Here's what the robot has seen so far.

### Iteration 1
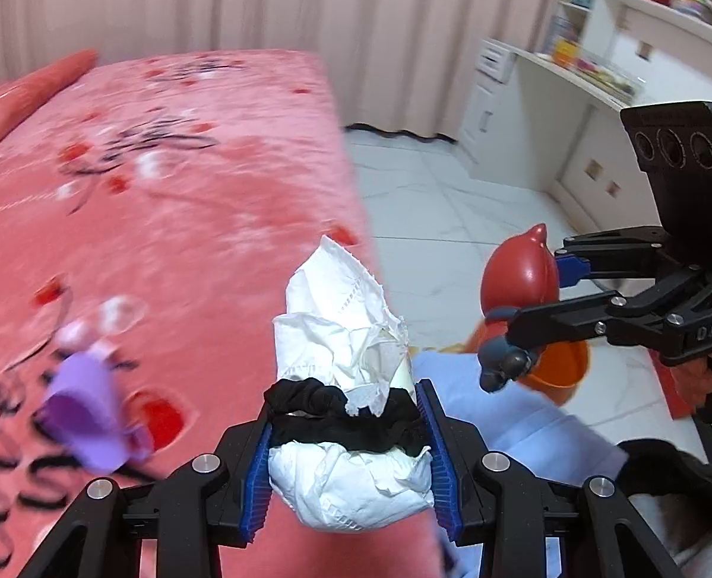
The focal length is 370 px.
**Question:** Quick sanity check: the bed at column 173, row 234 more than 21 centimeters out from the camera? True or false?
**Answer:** true


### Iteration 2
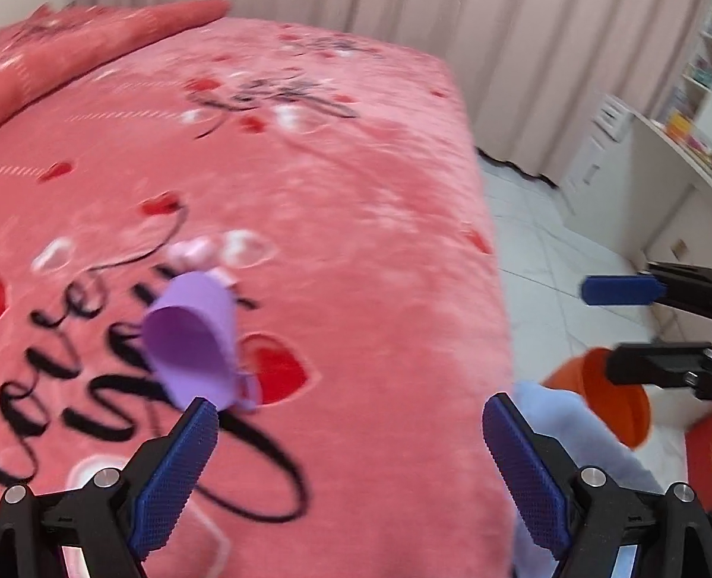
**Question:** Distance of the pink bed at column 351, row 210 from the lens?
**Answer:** 38.1 centimeters

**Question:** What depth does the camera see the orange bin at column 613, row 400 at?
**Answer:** 60.2 centimeters

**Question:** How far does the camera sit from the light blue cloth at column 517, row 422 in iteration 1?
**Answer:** 28.0 centimeters

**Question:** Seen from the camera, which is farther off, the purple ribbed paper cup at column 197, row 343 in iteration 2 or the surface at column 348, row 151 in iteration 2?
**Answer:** the surface at column 348, row 151 in iteration 2


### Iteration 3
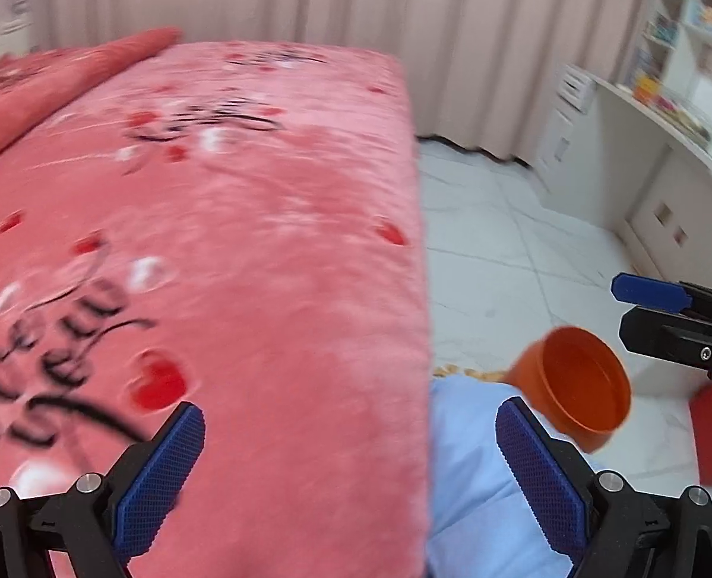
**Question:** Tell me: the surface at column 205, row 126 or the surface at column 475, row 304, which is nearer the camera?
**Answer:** the surface at column 205, row 126

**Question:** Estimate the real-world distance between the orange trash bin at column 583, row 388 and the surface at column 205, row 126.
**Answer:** 88.4 centimeters

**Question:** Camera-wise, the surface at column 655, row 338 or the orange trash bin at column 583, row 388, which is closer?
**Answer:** the surface at column 655, row 338

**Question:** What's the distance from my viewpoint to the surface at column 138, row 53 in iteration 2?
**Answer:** 77.3 centimeters

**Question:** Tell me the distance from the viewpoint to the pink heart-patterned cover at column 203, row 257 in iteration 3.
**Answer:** 33.6 centimeters

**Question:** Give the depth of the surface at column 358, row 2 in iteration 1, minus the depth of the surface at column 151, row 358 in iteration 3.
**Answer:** 110.0 centimeters

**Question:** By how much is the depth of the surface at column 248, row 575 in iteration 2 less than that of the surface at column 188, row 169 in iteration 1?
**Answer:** 34.7 centimeters

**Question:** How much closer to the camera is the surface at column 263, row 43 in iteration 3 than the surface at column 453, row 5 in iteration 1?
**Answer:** 22.0 centimeters

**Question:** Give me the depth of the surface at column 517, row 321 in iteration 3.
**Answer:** 106.4 centimeters

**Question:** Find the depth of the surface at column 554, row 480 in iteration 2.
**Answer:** 6.6 centimeters

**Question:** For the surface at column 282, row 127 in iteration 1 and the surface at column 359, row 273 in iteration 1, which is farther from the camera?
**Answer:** the surface at column 282, row 127 in iteration 1

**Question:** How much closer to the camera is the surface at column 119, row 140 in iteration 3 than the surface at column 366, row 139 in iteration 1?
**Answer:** 134.3 centimeters

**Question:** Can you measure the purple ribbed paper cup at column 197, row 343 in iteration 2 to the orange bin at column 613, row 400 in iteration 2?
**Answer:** 77.5 centimeters

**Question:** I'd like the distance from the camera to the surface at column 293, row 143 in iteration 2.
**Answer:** 46.3 centimeters

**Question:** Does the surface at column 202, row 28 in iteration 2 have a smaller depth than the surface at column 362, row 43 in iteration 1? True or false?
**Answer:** true

